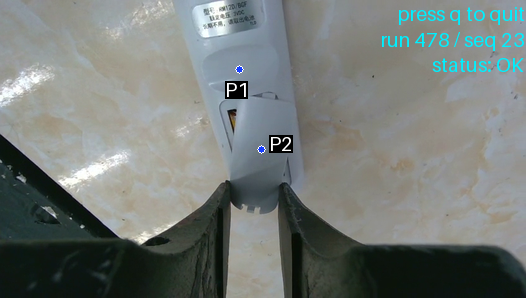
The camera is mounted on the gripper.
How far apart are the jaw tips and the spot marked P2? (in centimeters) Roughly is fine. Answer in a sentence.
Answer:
It's 3 cm.
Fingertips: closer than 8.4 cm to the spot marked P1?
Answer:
Yes
